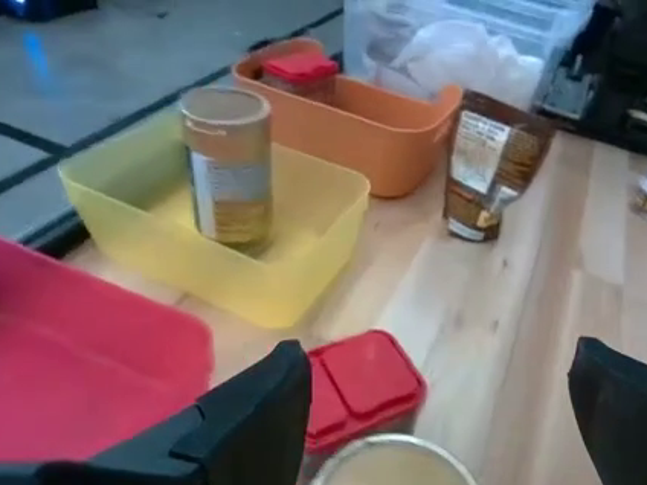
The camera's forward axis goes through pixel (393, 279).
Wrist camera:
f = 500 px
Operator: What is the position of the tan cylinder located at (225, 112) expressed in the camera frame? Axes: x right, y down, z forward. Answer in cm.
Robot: [-11.4, -11.4, 33.4]
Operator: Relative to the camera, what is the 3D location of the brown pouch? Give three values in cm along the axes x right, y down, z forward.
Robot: [8.8, -11.6, 40.0]
